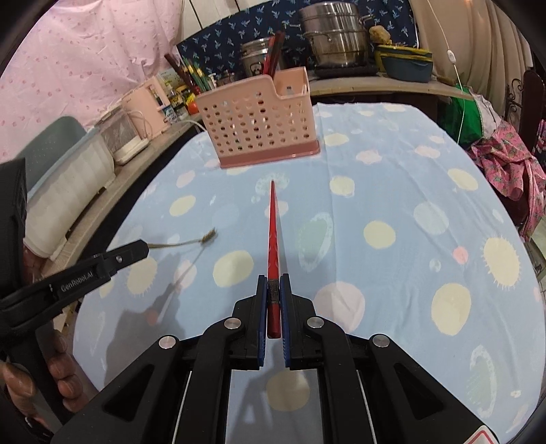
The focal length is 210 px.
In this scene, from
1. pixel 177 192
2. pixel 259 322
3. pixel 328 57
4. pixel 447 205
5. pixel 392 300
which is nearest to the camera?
pixel 259 322

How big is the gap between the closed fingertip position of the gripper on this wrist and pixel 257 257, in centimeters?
9.5

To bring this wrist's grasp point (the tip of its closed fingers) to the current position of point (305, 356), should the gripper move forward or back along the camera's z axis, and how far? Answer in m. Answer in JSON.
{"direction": "back", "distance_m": 0.070}

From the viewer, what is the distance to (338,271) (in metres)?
0.185

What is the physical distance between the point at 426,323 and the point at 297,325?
5.23 inches

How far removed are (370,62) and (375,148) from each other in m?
0.738

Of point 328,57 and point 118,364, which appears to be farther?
point 328,57

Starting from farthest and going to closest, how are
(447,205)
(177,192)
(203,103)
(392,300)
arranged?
(177,192)
(203,103)
(447,205)
(392,300)

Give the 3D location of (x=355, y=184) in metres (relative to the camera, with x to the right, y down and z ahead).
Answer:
(0.104, -0.058, 0.254)

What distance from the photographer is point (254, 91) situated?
264 mm

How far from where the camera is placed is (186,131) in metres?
0.652

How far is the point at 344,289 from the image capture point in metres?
0.172

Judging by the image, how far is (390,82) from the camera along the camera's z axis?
54.6 cm

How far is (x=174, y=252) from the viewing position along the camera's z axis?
0.863ft

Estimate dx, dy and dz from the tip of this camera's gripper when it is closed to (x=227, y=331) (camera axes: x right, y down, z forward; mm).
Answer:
(-17, -1, -63)

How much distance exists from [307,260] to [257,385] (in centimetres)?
12.5

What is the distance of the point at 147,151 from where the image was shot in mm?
571

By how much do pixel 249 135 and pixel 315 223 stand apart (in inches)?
7.56

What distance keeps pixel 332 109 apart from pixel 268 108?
27.8 centimetres

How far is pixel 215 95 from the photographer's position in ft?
0.891

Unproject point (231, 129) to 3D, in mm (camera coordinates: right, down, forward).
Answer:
(-70, -164, 317)

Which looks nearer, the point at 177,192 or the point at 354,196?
the point at 354,196

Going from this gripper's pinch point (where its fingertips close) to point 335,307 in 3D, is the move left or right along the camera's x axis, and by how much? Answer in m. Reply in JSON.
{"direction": "right", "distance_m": 0.050}

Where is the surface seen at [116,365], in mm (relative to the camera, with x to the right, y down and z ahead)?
(-191, 164, 161)

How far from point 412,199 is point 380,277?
11.3 cm

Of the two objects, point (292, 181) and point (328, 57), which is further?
point (328, 57)

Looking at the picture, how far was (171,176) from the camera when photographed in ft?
1.407
